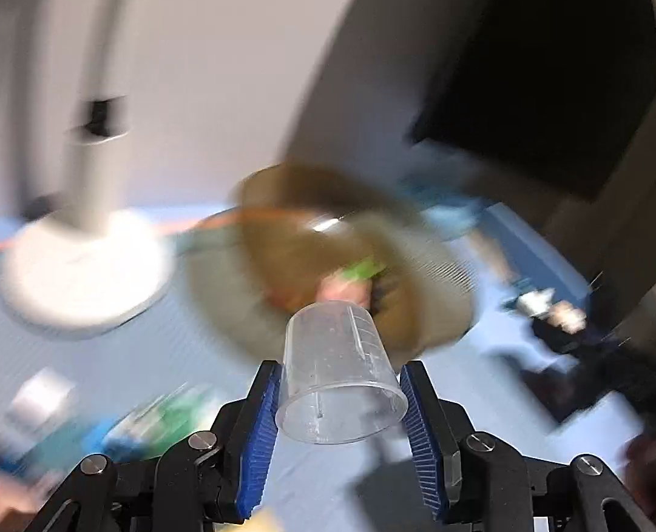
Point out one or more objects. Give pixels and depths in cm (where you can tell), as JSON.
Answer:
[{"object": "ribbed amber glass bowl", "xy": [422, 259]}, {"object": "white round-based lamp stand", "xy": [85, 277], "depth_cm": 26.3}, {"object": "clear plastic measuring cup", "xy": [340, 377]}]

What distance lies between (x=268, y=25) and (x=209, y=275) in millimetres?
255

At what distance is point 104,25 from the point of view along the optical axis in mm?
188

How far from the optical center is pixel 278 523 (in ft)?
0.657

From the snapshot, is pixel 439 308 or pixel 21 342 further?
pixel 439 308

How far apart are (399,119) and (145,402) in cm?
46.5

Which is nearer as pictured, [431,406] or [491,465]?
[491,465]

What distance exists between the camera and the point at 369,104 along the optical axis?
1.480 ft

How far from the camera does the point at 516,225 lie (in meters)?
0.627

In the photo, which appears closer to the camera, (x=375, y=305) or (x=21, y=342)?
(x=21, y=342)

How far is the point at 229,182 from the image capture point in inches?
16.96

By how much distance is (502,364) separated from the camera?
426 mm

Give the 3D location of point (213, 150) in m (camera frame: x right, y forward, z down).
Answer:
(-0.128, 0.387, -0.129)

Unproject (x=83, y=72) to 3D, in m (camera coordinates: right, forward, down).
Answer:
(-0.220, 0.248, -0.175)

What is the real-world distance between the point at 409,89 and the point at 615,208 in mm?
1551

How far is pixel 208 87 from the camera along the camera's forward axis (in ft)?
1.085

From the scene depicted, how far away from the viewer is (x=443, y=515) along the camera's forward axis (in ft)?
0.208

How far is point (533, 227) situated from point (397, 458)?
3.700ft
